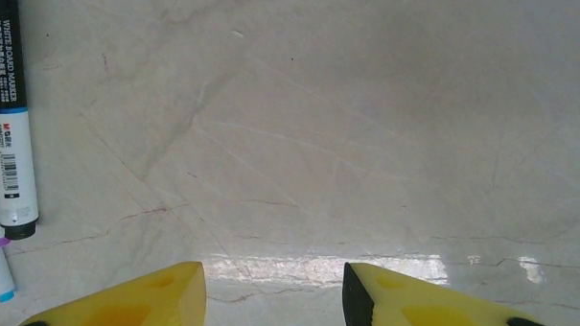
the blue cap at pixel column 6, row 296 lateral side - Left.
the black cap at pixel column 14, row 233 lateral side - Left.
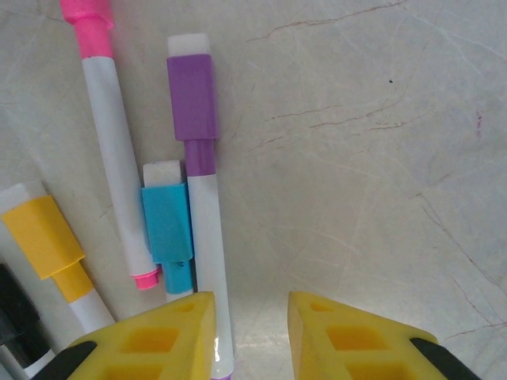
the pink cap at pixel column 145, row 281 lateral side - Left.
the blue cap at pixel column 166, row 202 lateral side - Left.
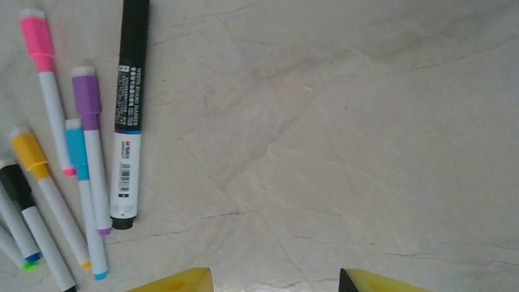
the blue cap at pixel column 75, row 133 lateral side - Left.
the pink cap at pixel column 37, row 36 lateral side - Left.
